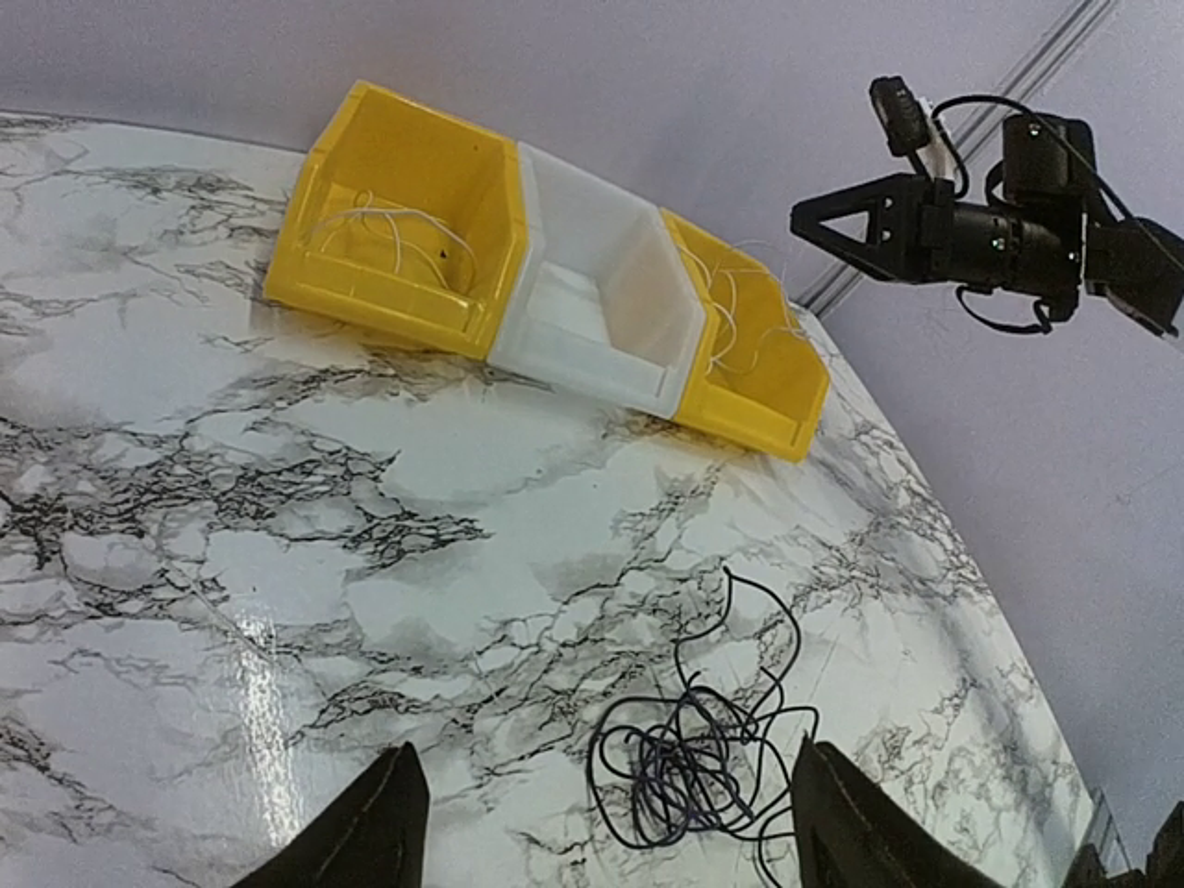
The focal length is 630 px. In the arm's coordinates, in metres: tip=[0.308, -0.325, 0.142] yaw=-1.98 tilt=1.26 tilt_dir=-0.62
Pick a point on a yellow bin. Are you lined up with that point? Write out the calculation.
Yellow bin: pixel (330, 258)
Spot straight below the gripper: (396, 850)
Gap right in the picture: about -0.099 m
Gap up in the picture: about 0.231 m
Picture right, in the arm's axes = (cos(yaw), sin(yaw)) = (cos(-1.98), sin(-1.98)) = (-0.398, -0.917)
Picture up, in the arm's axes = (-sin(yaw), cos(yaw)) = (0.917, -0.398)
Move = gap right * picture right + gap up * picture up = -0.099 * (-0.398, -0.917) + 0.231 * (0.917, -0.398) = (0.251, -0.001) m
New position = tip + move = (0.308, -0.325) + (0.251, -0.001) = (0.559, -0.326) m
Length of the move = sqrt(0.251^2 + (-0.001)^2) = 0.251 m
Lined up (within 0.02 m)? 0.251 >= 0.02, so no
